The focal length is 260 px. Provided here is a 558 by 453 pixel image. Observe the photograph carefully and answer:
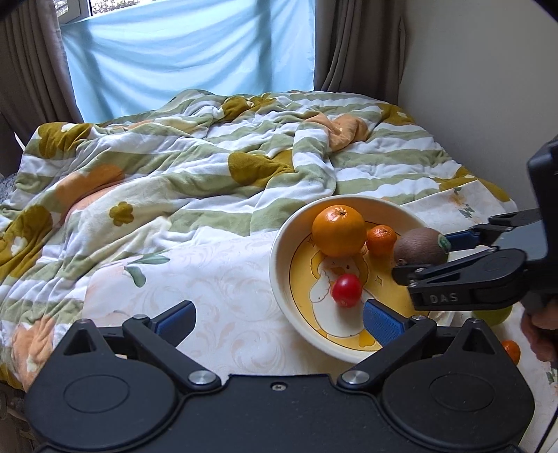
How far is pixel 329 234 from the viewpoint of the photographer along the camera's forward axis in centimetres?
24.9

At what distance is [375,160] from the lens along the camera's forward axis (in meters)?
0.724

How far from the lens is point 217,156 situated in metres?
0.633

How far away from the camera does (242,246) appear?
0.992ft

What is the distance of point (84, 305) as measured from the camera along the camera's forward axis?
0.782 feet

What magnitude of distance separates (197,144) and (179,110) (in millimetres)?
356

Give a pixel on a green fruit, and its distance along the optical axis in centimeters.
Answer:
[495,316], 19.7 centimeters

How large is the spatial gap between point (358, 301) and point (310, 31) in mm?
1399

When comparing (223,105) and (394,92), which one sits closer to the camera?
(223,105)

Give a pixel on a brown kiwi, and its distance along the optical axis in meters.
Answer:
(420, 246), 0.211 meters

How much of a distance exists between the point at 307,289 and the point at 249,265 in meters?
0.069

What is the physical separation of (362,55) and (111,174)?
1.241 metres

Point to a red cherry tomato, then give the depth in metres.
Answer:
[346,290], 0.226 metres

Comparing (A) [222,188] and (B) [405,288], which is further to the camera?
(A) [222,188]

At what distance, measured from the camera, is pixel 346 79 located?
111.4 cm

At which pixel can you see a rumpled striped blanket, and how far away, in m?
(195, 174), 0.615 m

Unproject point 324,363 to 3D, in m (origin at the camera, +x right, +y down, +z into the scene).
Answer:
(0.041, 0.106, 0.212)

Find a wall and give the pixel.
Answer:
(481,70)

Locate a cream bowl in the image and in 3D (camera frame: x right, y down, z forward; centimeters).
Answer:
[279,244], at (0.1, 0.1, 25.4)

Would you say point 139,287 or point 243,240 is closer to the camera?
point 139,287

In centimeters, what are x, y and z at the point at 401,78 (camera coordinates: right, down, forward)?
(62.5, -84.2, 102.4)

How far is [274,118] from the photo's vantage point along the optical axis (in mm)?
843

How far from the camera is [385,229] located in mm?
262
